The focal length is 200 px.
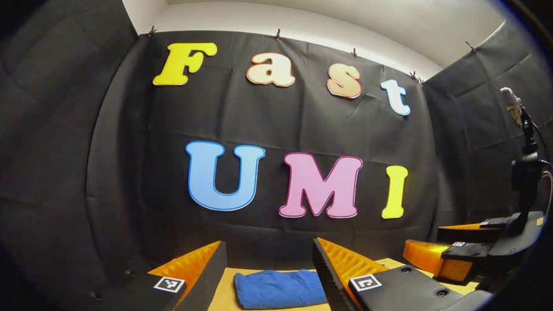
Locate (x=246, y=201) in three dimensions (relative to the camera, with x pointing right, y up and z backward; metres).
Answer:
(-0.110, -0.194, -0.703)

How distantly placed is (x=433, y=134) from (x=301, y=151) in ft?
2.267

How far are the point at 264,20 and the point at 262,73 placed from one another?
0.480 m

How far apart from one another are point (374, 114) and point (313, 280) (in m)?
0.815

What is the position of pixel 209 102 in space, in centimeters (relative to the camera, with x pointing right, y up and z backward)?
(-26.2, 24.0, -72.3)

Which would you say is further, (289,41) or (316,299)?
(289,41)

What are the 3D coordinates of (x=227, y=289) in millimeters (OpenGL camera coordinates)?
(-154, -503, -488)

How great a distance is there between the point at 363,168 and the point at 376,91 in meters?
0.433

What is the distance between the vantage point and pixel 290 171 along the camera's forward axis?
28.98 inches

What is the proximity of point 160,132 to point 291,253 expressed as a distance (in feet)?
2.565

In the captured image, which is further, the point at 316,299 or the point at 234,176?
the point at 234,176

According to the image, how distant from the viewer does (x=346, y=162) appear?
76.0 cm

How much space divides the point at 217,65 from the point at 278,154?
20.03 inches

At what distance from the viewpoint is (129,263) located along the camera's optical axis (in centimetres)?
53.1

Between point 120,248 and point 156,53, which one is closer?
point 120,248

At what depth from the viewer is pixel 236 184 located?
0.711 meters

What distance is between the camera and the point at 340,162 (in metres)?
0.758

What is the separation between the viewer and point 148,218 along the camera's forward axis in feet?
2.197

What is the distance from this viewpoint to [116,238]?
0.520 meters

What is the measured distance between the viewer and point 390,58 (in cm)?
91.8

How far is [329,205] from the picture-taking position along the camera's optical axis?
0.744 meters
